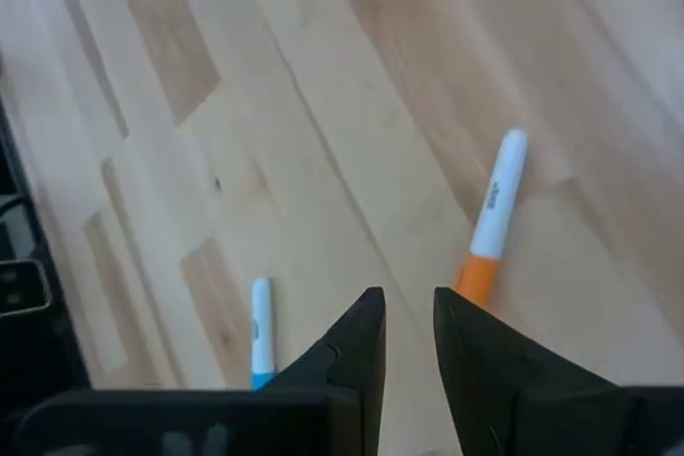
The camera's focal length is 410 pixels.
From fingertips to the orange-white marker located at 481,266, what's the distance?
Approx. 0.067 m
